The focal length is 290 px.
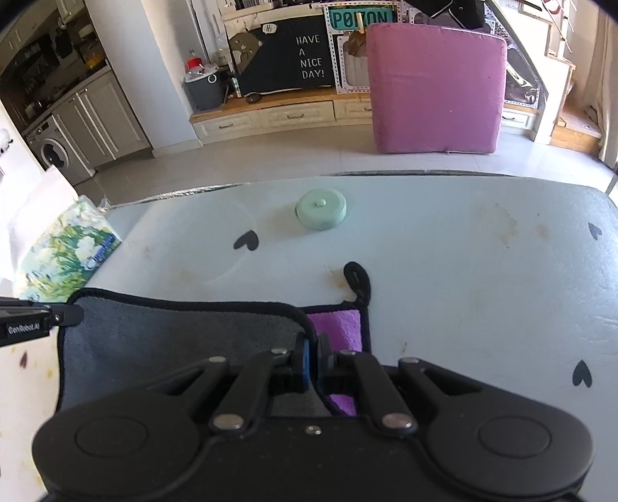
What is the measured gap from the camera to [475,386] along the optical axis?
0.066 meters

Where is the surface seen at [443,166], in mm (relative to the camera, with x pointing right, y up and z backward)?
(701, 550, -1382)

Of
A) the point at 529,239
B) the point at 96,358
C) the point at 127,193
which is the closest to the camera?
the point at 96,358

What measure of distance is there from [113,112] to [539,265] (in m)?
2.520

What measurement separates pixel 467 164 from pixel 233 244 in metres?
1.539

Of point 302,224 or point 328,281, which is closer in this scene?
point 328,281

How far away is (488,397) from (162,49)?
82.32 inches

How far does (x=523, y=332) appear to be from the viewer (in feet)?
0.631

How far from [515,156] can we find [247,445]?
6.548ft

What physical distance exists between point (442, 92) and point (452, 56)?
212 mm

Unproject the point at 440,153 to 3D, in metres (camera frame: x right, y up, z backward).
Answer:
(0.723, 0.661, -1.452)

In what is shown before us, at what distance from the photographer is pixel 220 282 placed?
0.265 metres

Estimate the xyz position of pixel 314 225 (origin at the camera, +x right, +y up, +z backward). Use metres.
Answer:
(0.000, 0.041, -0.280)

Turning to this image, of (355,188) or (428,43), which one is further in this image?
(428,43)

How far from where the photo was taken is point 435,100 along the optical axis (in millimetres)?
1206

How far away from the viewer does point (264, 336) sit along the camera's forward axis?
212 millimetres

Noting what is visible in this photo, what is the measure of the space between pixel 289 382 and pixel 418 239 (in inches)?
8.23

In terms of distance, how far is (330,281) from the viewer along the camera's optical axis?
249 mm

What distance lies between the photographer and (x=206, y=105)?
1653mm

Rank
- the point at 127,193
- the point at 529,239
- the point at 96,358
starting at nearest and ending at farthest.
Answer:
the point at 96,358
the point at 529,239
the point at 127,193

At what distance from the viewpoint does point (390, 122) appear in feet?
4.374

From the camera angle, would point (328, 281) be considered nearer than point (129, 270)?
Yes

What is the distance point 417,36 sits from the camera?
95.4 centimetres
